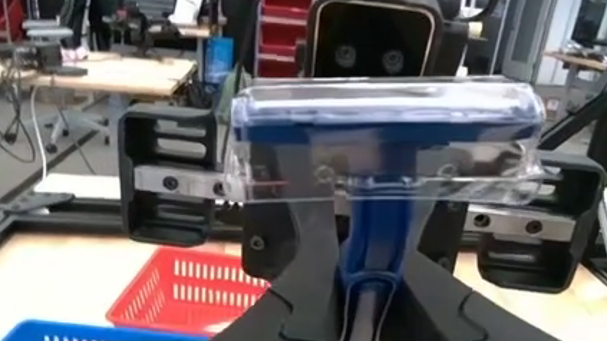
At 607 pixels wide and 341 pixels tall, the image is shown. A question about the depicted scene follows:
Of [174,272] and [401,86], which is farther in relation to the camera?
[174,272]

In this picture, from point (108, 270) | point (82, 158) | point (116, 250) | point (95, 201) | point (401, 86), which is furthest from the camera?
point (82, 158)

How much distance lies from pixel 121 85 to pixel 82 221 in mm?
1306

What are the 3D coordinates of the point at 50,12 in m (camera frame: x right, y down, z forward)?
(-2.090, -1.313, 3.899)

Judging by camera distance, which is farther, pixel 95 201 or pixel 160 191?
pixel 95 201

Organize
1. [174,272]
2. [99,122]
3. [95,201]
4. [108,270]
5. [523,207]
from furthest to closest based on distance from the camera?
[99,122] > [95,201] > [108,270] > [174,272] > [523,207]

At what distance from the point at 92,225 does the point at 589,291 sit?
60.7 centimetres

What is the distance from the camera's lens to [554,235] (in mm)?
174

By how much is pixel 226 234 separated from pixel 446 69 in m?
0.442

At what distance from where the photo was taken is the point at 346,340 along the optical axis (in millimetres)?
86

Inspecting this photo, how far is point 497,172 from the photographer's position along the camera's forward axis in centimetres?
6.3

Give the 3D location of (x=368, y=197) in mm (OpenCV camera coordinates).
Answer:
(9, 4, 65)

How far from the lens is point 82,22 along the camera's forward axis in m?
2.935

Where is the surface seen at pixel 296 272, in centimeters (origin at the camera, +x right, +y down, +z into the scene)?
(-0.1, 1.8, 8.3)

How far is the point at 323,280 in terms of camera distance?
80 mm

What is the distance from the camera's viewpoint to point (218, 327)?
0.433 metres

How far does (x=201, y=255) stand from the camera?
45.3 cm

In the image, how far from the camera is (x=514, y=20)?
166.81 inches

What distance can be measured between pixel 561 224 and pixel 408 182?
13.8 centimetres

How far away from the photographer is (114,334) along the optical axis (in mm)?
337

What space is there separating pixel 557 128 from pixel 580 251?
45.4cm

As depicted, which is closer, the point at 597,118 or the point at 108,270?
the point at 108,270

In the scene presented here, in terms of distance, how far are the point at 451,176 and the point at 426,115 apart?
1.1 cm
